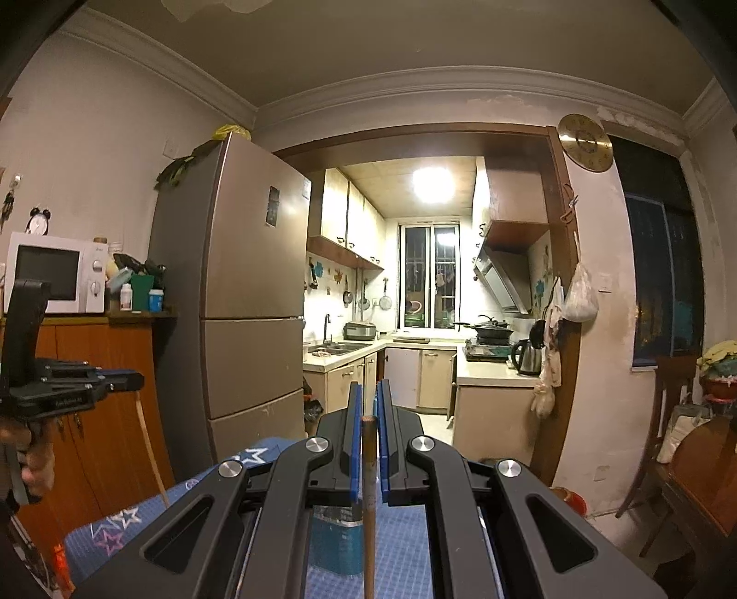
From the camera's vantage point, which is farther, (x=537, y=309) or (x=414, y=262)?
(x=414, y=262)

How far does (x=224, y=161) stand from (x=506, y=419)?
1823mm

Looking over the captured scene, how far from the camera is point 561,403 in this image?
3.591 ft

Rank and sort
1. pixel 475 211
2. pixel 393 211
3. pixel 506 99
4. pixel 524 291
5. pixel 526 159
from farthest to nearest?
pixel 393 211
pixel 475 211
pixel 524 291
pixel 526 159
pixel 506 99

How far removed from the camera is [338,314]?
10.539ft

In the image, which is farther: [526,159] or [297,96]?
[297,96]

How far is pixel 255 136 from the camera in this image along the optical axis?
162.1cm

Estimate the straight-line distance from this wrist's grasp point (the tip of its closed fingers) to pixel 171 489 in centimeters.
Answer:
67.6

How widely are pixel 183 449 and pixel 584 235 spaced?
6.747 ft

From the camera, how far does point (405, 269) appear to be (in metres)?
3.629

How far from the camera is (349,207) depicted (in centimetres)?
241.6

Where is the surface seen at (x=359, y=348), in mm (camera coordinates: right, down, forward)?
(-65, 316, 2604)

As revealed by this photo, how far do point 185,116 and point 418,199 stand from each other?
240.3cm

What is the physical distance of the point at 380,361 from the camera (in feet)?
9.938

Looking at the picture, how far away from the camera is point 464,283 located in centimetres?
334.8

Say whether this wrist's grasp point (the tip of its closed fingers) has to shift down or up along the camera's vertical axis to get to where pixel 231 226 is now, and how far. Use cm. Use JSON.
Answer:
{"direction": "up", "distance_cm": 35.1}

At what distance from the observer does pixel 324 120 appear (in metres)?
1.456

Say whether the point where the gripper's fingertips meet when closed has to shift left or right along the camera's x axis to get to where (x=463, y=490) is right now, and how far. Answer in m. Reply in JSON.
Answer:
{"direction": "right", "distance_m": 0.019}

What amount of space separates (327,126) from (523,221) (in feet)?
4.229

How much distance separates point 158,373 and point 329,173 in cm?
182.0

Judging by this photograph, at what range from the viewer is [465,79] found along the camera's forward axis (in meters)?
1.150

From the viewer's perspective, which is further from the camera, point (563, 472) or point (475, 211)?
point (475, 211)

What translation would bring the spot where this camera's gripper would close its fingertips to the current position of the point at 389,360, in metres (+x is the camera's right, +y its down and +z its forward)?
(0.246, 0.475, 2.981)

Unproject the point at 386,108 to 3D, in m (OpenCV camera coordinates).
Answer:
(0.114, -1.185, 1.330)

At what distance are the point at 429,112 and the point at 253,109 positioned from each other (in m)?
1.256

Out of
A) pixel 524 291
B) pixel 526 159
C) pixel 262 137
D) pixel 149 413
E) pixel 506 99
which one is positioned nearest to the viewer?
pixel 149 413

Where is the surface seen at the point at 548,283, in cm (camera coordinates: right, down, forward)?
(111.3, -19.0, 148.0)
